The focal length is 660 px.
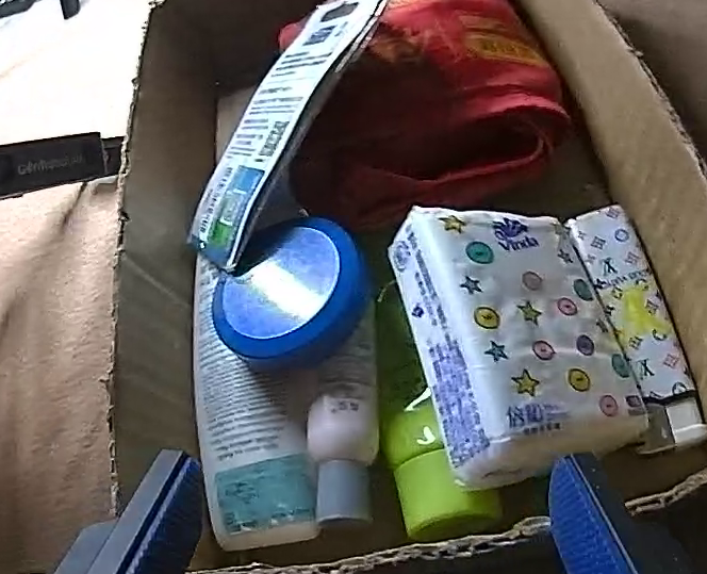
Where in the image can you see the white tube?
(253, 435)

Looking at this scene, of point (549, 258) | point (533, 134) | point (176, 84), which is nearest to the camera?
point (549, 258)

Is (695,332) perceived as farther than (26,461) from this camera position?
No

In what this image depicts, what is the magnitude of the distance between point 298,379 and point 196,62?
0.614ft

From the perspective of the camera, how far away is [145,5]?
0.41 m

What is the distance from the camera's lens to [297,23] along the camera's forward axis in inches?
10.78

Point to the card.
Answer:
(278,107)

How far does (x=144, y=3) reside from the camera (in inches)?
16.23

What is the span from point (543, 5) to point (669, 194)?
0.349 ft

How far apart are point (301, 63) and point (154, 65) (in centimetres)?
7.9

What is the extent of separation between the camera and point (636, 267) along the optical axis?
19.0 centimetres

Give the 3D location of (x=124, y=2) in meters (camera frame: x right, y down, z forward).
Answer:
(-0.167, -0.205, 0.425)

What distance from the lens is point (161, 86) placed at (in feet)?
0.86

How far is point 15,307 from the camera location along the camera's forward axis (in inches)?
12.21

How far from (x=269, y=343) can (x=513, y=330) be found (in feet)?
0.22

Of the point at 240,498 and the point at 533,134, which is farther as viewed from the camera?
the point at 533,134

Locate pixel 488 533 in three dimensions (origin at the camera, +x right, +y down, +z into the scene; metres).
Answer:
(0.036, 0.066, 0.165)

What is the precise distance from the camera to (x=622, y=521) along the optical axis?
89mm

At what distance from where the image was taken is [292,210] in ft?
0.68
